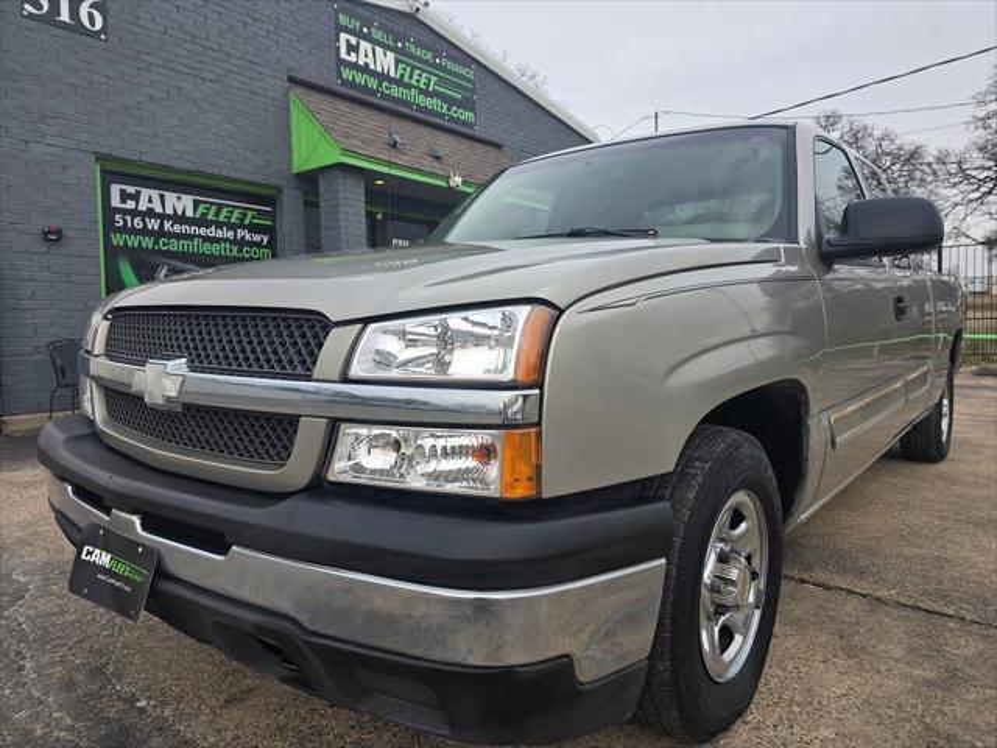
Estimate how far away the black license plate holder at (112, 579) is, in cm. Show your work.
Endpoints: (75, 554), (150, 588)
Real span: about 21.0 cm
Span in pixels = sqrt((150 - 75)^2 + (588 - 554)^2) = 82 px
Focal length: about 710 px
Depth = focal length * real span / span in pixels = 710 * 21.0 / 82 = 181.8 cm
